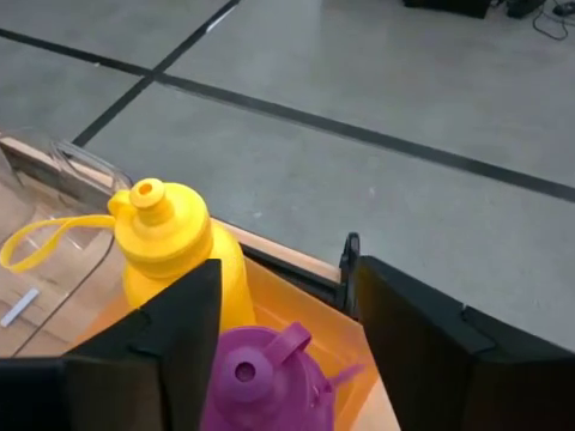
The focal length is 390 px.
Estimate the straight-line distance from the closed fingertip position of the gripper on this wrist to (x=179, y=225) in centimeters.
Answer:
9.0

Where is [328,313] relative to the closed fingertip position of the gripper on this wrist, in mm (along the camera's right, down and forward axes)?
(26, 51, 170)

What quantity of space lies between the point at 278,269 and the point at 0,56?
272.7 cm

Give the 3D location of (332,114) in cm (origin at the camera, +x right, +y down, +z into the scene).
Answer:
(21.3, -48.6, 189.1)

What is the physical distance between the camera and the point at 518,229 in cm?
149.9

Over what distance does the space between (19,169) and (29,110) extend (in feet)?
6.088

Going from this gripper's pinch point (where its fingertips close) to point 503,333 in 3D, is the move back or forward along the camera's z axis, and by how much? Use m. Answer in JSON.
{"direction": "back", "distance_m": 0.043}

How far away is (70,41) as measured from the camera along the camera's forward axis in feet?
7.544

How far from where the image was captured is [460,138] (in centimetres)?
178.5

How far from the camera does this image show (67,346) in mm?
328

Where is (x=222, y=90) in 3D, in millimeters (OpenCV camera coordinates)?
(-341, -651, 2004)

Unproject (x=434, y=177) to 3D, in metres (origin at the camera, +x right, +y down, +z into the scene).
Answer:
(0.602, -0.155, 1.649)

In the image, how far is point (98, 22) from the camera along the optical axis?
7.951ft

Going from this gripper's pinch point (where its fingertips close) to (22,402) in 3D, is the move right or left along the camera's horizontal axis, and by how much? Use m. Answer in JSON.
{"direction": "left", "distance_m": 0.026}

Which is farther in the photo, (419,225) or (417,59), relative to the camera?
(417,59)

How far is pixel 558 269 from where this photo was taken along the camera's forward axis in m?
1.398

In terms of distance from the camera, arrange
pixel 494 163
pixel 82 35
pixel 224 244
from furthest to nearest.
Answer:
pixel 82 35 → pixel 494 163 → pixel 224 244

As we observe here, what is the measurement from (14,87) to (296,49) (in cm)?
158.0

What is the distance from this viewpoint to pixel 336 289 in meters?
0.345

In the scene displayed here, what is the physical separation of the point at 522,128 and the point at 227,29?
1.702 metres

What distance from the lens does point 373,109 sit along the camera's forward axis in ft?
6.267

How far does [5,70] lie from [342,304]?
262.7 cm

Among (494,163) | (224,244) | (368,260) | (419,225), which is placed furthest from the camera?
(494,163)

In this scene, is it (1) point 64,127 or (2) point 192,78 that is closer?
(1) point 64,127

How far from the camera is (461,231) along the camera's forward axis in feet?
4.898

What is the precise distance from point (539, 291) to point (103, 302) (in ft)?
4.691

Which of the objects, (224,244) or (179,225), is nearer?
(179,225)
